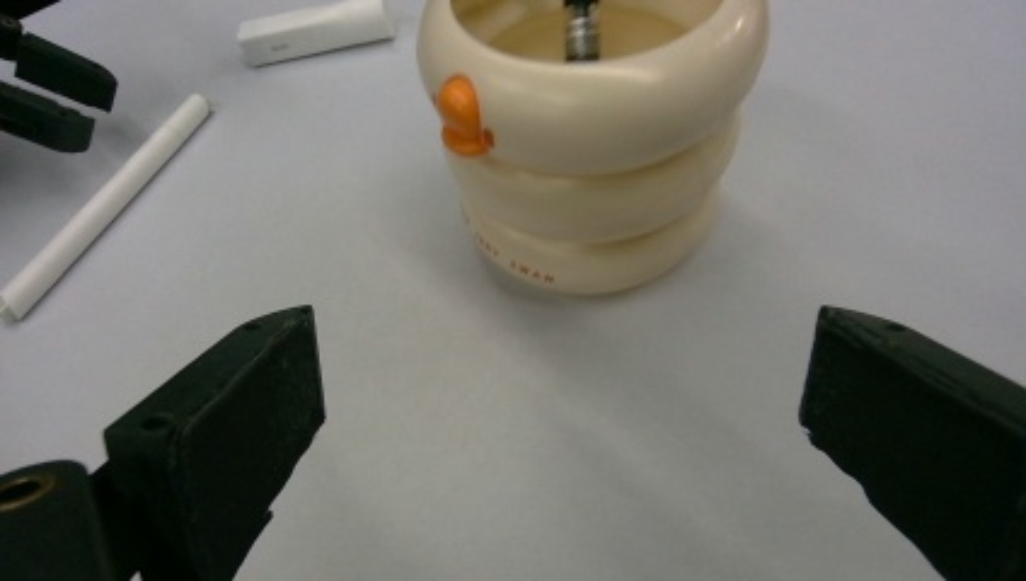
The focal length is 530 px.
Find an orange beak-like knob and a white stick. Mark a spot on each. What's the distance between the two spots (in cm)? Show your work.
Orange beak-like knob: pixel (468, 139), depth ~ 14.4 cm
White stick: pixel (39, 274), depth ~ 23.6 cm
Offset across the image ~ 20.4 cm
Depth offset = 23.6 - 14.4 = 9.2 cm
Straight-line distance = sqrt(offset across the image**2 + depth offset**2) = sqrt(20.4**2 + 9.2**2) = 22.4 cm
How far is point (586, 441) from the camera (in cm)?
17.7
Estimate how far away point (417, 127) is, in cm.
27.0
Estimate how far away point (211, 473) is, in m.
0.064
